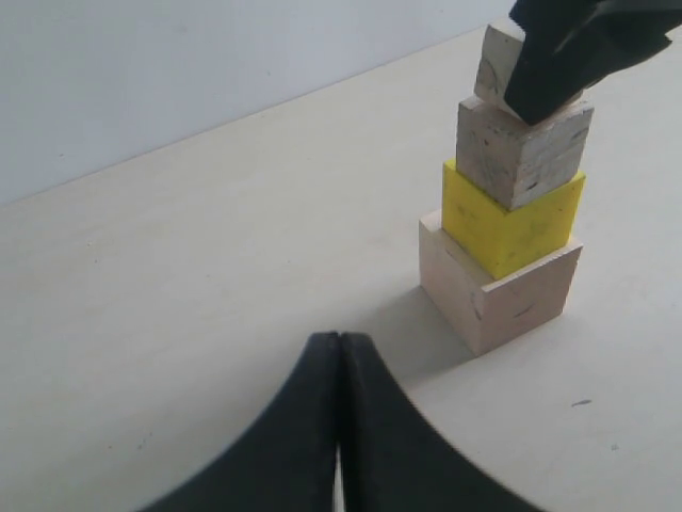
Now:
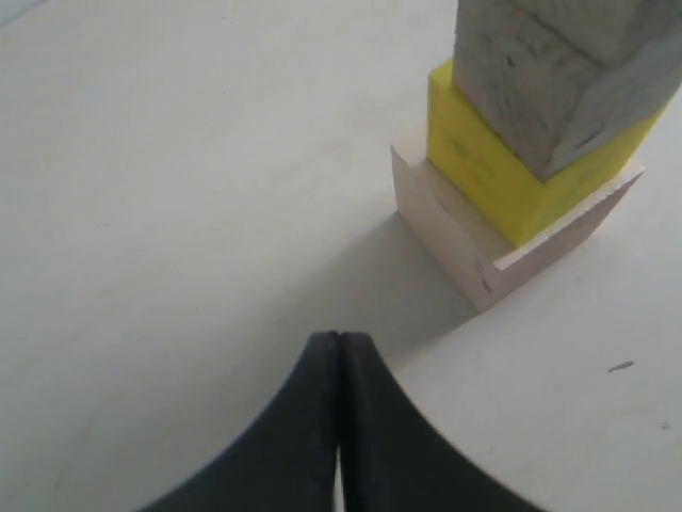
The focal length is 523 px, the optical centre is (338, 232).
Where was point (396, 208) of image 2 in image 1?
[419, 282]
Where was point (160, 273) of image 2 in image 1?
[237, 309]
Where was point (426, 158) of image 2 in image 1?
[441, 227]
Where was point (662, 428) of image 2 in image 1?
[612, 449]
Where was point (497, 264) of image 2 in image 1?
[483, 288]
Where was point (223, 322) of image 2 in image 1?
[280, 345]
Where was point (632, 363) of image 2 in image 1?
[589, 401]
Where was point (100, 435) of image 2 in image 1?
[174, 415]
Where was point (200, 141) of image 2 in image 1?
[280, 229]
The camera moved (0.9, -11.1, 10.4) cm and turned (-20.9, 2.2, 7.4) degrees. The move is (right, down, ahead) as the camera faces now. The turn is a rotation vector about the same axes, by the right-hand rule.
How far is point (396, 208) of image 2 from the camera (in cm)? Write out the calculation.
Match in image 1: (419, 282)
Lens distortion: small
With the camera's turn undone = (419, 282) rotated by (20.9, -2.2, -7.4) degrees = (394, 78)
Shift in y = 78 - 208 = -130 px
Pixels from centre = 78 - 232 = -154 px
Depth = (focal length * move down - pixels from centre * move ahead) / shift = (523 * (-11.1) - (-154) * 10.4) / (-130) = (-5805.3 - (-1601.6)) / (-130) = -4203.7 / (-130) = 32.3 cm
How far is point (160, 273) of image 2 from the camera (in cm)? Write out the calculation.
Match in image 1: (237, 309)
Lens distortion: small
With the camera's turn undone = (237, 309) rotated by (20.9, -2.2, -7.4) degrees = (213, 130)
Shift in y = 130 - 273 = -143 px
Pixels from centre = 130 - 232 = -102 px
Depth = (focal length * move down - pixels from centre * move ahead) / shift = (523 * (-11.1) - (-102) * 10.4) / (-143) = (-5805.3 - (-1060.8)) / (-143) = -4744.5 / (-143) = 33.2 cm
